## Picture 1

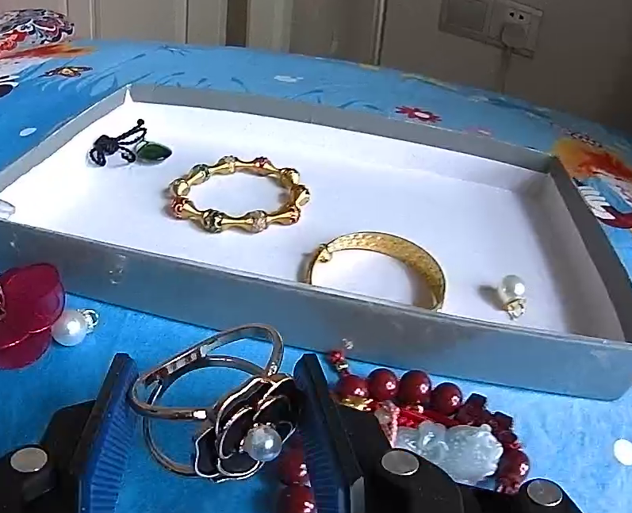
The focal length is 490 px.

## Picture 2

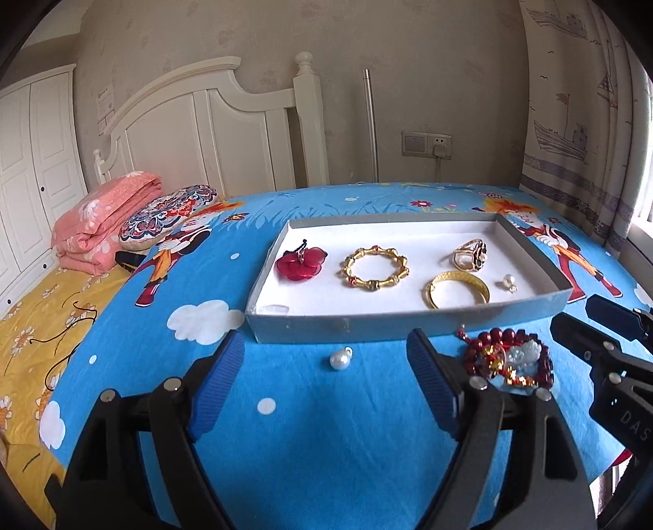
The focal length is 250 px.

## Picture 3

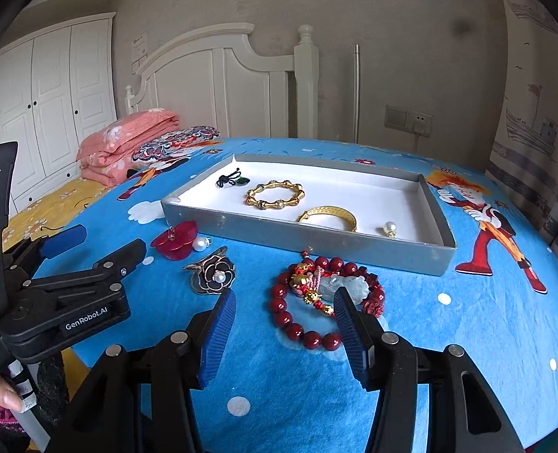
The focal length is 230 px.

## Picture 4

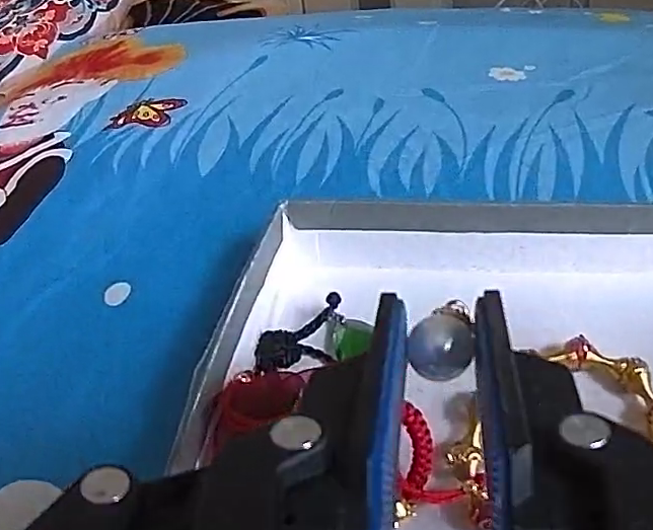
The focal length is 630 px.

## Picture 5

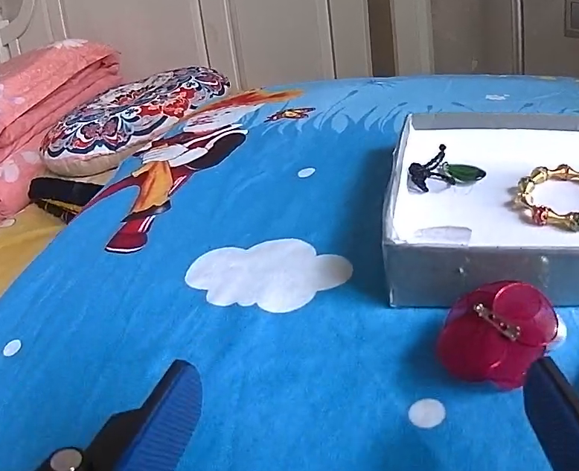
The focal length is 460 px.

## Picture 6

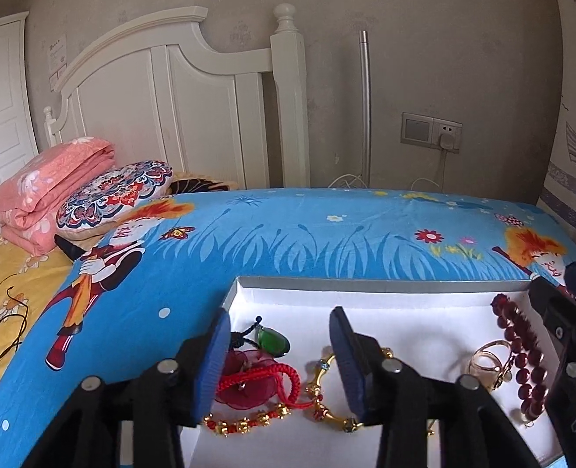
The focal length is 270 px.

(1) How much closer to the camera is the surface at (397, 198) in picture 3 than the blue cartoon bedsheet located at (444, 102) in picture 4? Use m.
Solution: 0.047 meters
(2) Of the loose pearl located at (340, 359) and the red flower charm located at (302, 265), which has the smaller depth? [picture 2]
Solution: the loose pearl
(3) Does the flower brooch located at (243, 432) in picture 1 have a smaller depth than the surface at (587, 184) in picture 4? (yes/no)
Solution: yes
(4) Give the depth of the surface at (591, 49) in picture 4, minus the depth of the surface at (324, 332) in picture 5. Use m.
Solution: 0.153 meters
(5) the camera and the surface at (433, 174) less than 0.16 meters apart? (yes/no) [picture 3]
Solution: no
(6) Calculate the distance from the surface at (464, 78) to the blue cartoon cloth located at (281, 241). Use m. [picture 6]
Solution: roughly 0.680 meters
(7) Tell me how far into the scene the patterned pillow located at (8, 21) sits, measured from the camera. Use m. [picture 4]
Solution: roughly 0.580 meters
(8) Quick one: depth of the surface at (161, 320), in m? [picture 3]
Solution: roughly 0.147 meters
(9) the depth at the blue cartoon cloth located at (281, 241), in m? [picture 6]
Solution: roughly 0.326 meters
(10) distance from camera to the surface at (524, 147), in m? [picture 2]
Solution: roughly 0.620 meters
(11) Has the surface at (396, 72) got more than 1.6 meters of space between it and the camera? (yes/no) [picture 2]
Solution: no
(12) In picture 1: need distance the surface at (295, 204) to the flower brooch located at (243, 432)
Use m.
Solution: roughly 0.160 meters
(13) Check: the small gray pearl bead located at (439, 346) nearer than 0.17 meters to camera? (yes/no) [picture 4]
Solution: yes
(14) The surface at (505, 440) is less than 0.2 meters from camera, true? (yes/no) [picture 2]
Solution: yes
